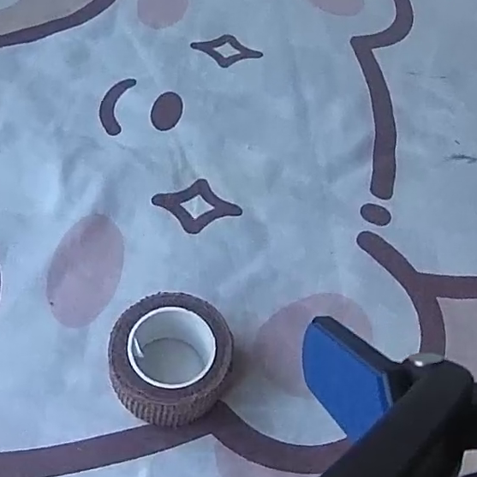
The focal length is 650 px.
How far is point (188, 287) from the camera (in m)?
0.247
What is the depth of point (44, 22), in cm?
32.7
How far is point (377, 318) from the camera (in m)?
0.245
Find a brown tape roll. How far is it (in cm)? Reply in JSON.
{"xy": [179, 382], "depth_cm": 20.7}
